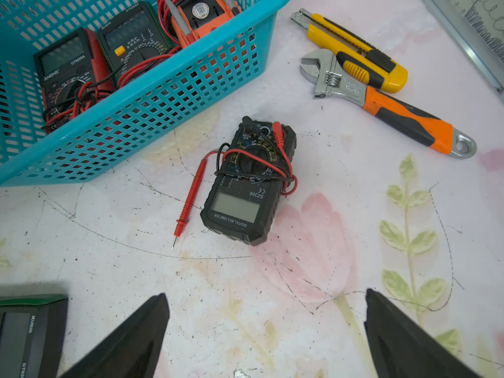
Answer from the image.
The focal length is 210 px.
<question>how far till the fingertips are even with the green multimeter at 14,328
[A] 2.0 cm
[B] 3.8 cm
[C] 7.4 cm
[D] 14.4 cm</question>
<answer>C</answer>
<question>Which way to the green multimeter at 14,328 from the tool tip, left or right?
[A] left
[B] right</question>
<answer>A</answer>
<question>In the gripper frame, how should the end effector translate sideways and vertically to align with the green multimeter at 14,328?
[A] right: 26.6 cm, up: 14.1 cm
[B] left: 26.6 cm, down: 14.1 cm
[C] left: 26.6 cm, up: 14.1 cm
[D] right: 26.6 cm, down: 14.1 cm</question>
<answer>B</answer>
